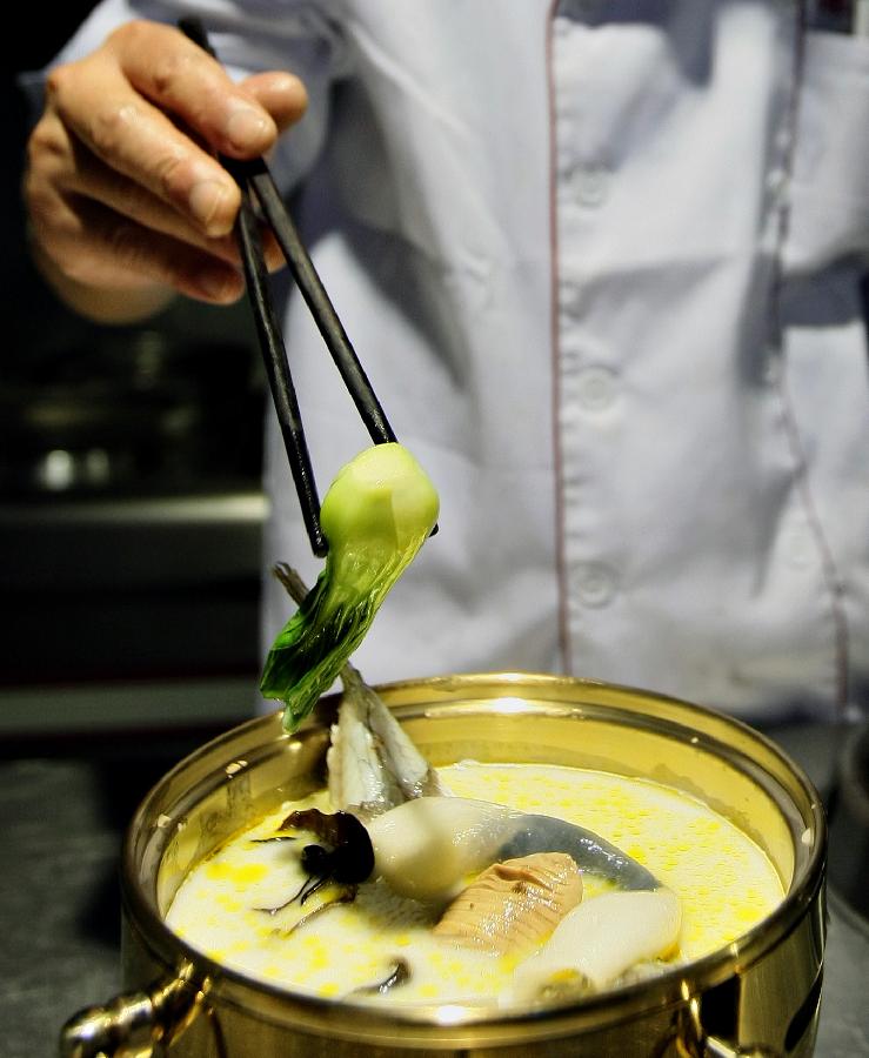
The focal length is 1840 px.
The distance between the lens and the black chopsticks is 70 cm.
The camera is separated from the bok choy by 66 cm.
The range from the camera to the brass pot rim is 55 cm.
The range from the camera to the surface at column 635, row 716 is 77 cm.
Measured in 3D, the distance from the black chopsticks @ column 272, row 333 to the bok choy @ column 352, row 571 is 11 cm.
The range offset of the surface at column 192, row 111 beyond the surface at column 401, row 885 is 18 cm.
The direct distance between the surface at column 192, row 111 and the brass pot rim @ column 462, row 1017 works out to 51 cm.
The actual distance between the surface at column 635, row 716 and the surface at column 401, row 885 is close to 12 cm.
